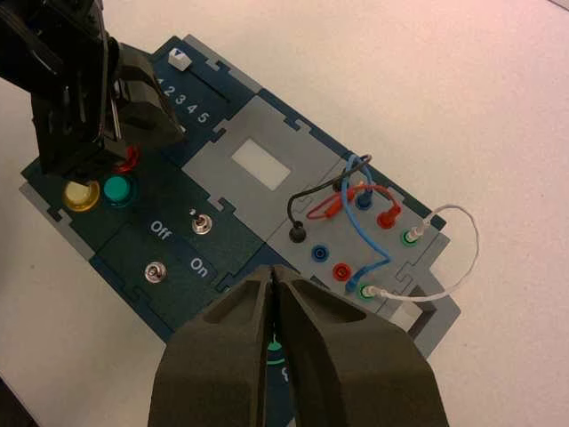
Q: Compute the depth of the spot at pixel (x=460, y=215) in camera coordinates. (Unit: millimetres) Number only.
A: 404
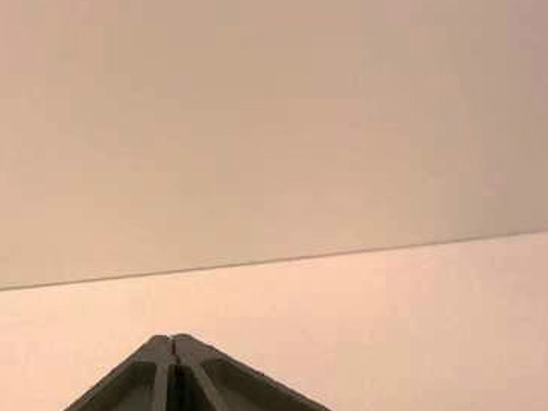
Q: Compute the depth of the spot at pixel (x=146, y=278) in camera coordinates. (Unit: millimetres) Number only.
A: 714
